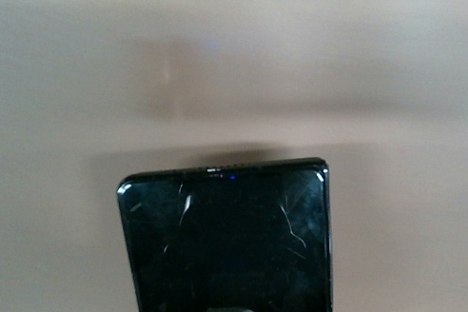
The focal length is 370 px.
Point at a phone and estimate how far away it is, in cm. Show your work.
Position in the image: (229, 243)
Opposite edges: (140, 310), (331, 294)
Apparent size = √((331 - 140)² + (310 - 294)²) = 192 px
Physical size ≈ 6.5 cm
Depth = focal length × physical size / apparent size = 370 × 6.5 / 192 = 12.5 cm
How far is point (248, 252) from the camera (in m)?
0.120
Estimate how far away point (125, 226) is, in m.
0.119
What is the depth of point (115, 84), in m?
0.139
